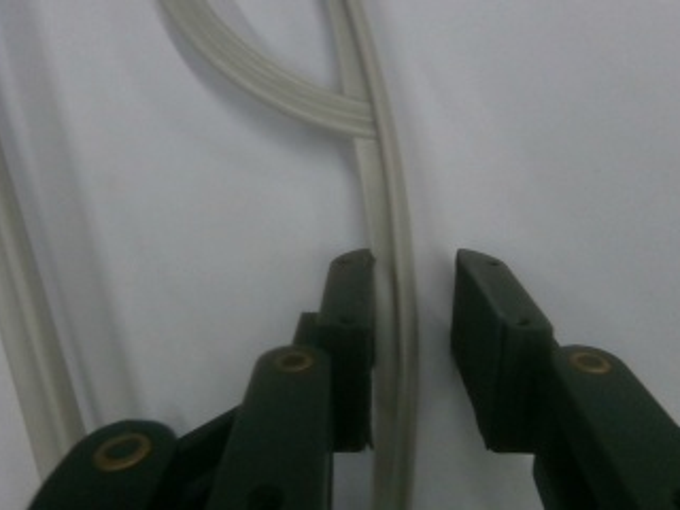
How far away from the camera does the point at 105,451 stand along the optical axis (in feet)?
0.189

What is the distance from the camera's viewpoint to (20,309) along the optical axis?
0.392 feet

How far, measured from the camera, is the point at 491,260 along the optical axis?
90mm

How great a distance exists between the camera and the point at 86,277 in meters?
0.118

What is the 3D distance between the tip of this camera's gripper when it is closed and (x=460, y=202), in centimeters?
2.3

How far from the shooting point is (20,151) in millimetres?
126

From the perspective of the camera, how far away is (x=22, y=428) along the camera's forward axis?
11.5cm

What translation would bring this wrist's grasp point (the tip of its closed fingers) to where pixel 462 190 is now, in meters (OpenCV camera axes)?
(0.014, -0.023, 0.001)

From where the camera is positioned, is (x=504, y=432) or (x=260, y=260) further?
(x=260, y=260)

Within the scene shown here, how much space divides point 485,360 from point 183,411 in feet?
0.241

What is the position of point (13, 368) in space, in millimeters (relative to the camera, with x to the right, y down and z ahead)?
(-79, 28, 117)

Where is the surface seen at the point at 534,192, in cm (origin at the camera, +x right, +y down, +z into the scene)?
(4.8, -1.5, 11.0)

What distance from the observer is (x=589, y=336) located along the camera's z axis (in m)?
0.104

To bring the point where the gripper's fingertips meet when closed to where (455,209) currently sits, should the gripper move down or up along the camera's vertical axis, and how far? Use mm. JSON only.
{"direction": "up", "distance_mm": 18}

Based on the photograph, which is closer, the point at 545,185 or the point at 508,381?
the point at 508,381

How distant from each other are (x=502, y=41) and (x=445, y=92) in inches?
0.81

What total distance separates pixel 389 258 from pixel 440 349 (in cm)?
2.5

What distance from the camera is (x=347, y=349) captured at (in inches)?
2.75

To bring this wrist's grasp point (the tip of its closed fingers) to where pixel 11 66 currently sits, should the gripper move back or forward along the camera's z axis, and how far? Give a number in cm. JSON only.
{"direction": "forward", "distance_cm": 1.8}

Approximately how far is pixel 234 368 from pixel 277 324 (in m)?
0.014

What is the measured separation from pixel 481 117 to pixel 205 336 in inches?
3.42

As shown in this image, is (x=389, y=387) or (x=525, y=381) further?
(x=389, y=387)

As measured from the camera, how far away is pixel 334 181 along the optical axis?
0.379 feet

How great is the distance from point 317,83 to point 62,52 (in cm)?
7.0

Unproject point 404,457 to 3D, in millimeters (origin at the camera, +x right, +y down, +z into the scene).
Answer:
(15, 46, 104)
